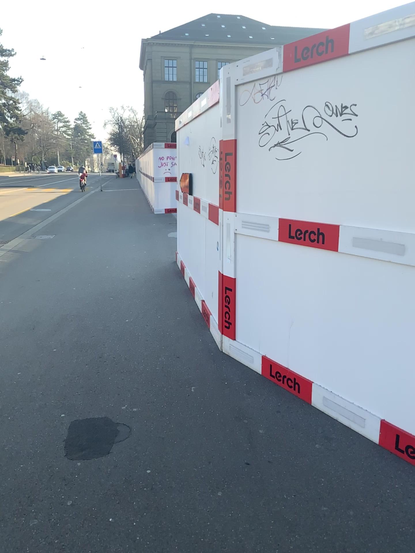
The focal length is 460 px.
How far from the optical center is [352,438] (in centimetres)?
249

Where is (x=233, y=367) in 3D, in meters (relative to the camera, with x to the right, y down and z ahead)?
(0.20, 0.72, 3.38)

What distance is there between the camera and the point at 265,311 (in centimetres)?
316

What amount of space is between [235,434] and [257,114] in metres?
1.97

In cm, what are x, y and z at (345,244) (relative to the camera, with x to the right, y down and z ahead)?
(75, -14, 247)

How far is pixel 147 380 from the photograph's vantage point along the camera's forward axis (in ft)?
10.5

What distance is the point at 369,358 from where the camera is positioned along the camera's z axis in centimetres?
244

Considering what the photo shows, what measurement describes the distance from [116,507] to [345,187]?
190 centimetres

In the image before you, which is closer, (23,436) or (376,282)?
(376,282)

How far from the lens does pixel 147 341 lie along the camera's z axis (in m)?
3.89

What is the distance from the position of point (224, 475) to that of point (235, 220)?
181 centimetres

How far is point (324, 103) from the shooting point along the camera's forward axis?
2473mm

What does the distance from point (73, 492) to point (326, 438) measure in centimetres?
133

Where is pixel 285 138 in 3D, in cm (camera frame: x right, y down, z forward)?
(48, -80, 276)

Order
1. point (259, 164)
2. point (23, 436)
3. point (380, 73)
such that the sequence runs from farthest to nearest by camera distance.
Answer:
point (259, 164), point (23, 436), point (380, 73)

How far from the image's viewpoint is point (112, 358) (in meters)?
3.55

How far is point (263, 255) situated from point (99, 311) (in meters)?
2.24

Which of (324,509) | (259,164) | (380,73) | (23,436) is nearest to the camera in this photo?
(324,509)

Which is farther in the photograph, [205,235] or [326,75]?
[205,235]

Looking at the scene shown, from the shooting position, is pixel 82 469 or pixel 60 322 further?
pixel 60 322

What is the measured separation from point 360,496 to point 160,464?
0.95 meters

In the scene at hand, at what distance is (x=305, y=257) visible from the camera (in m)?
2.76

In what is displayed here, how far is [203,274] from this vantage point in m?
4.43
